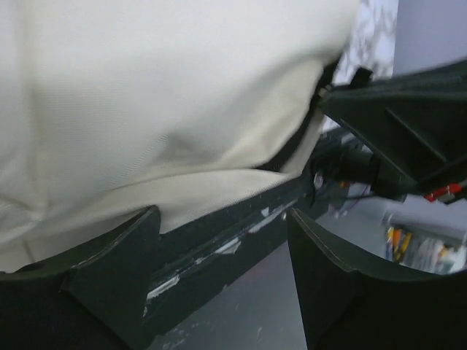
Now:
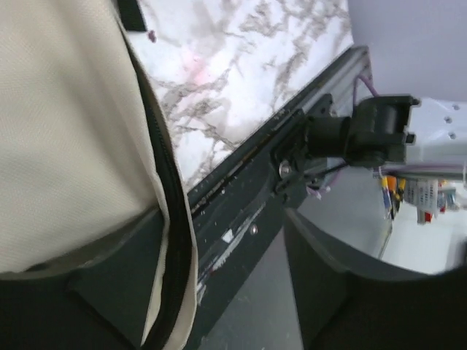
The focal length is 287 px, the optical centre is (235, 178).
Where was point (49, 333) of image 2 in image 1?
on the gripper
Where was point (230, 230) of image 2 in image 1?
[267, 208]
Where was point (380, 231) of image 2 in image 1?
hidden
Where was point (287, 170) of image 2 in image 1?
[320, 179]
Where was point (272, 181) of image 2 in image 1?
[307, 184]
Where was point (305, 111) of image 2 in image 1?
[343, 142]
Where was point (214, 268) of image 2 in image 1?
[249, 231]
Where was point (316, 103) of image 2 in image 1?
[352, 139]
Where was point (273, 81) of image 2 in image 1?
hidden
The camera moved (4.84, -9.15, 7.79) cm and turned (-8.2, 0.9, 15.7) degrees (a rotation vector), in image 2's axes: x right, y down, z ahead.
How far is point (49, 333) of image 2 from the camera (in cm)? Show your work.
Same point in image 1: it moves with the camera, so can't triangulate
Estimated depth ~ 6.2 cm
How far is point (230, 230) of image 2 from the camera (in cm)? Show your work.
Same point in image 1: (267, 208)
Lens distortion: small
Without the rotation = (267, 208) rotated by (8.2, -0.9, -15.7) degrees = (264, 158)
Disparity in y = 158 - 230 = -72 px
Pixels from centre = 158 - 178 = -20 px
Depth = (focal length * move down - pixels from centre * move ahead) / disparity = (287 * (-9.15) - (-20) * 7.79) / (-72) = (-2626.05 - (-155.8)) / (-72) = -2470.25 / (-72) = 34.3 cm
